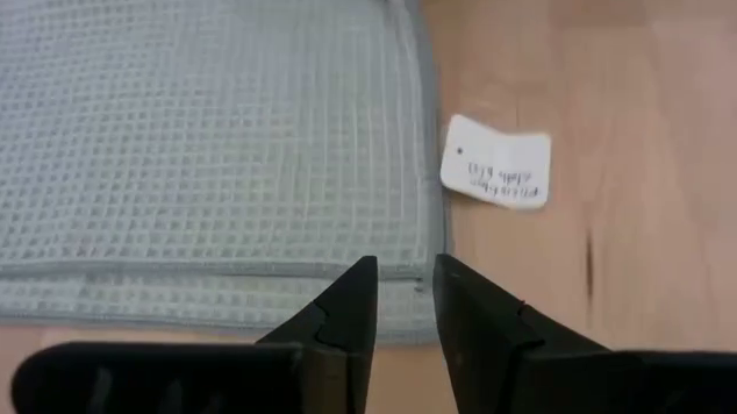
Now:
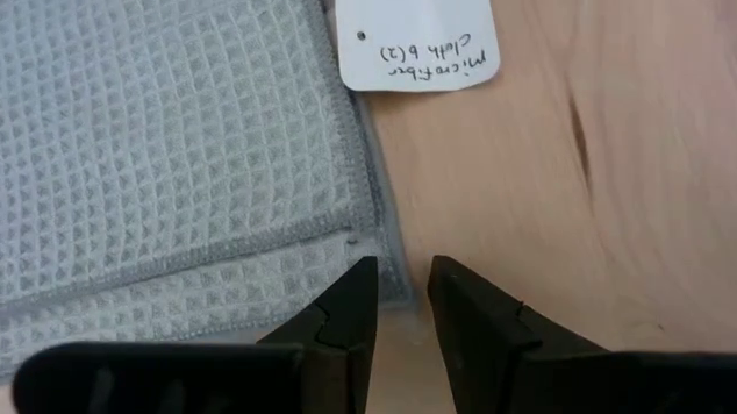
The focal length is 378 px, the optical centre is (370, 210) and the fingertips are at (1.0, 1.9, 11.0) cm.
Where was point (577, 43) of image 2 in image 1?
[599, 202]
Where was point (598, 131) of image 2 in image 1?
[600, 266]
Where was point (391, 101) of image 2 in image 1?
[466, 201]
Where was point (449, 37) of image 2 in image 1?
[515, 171]
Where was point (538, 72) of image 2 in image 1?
[570, 214]
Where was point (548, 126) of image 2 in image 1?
[570, 252]
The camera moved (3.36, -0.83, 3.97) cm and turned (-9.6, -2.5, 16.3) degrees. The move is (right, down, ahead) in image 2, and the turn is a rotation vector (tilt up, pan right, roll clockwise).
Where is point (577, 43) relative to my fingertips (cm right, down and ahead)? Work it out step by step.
Same point in image 1: (599, 202)
Lens distortion: small
With the camera's turn undone = (599, 202) rotated by (9.6, 2.5, -16.3) degrees = (609, 66)
Disparity in x = 609 - 577 = 32 px
Pixels from centre = 609 - 370 = 239 px
Depth = (focal length · move right - pixels from centre · move ahead) / disparity = (378 · 3.36 - 239 · 3.97) / 32 = (1270.08 - 948.83) / 32 = 321.25 / 32 = 10.0 cm
Right of the camera = (x - centre x) · depth / focal length = (577 - 370) · 10.0 / 378 = 5.5 cm
Down from the camera = (y - centre y) · depth / focal length = (43 - 210) · 10.0 / 378 = -4.4 cm
From the fingertips = (right, down, depth) - fingertips = (5.5, -4.4, 10.0) - (1.0, 1.9, 11.0) = (4.5, -6.3, -1.0) cm
If I closed now, would that point be between the fingertips? no
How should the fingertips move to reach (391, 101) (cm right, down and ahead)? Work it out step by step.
Same point in image 1: (466, 201)
Lens distortion: small
With the camera's turn undone = (466, 201) rotated by (9.6, 2.5, -16.3) degrees = (470, 107)
Disparity in x = 470 - 391 = 79 px
Pixels from centre = 470 - 370 = 100 px
Depth = (focal length · move right - pixels from centre · move ahead) / disparity = (378 · 3.36 - 100 · 3.97) / 79 = (1270.08 - 397) / 79 = 873.08 / 79 = 11.1 cm
Right of the camera = (x - centre x) · depth / focal length = (391 - 370) · 11.1 / 378 = 0.6 cm
Down from the camera = (y - centre y) · depth / focal length = (101 - 210) · 11.1 / 378 = -3.2 cm
From the fingertips = (right, down, depth) - fingertips = (0.6, -3.2, 11.1) - (1.0, 1.9, 11.0) = (-0.4, -5.1, 0.1) cm
If I closed now, would that point be between the fingertips? no
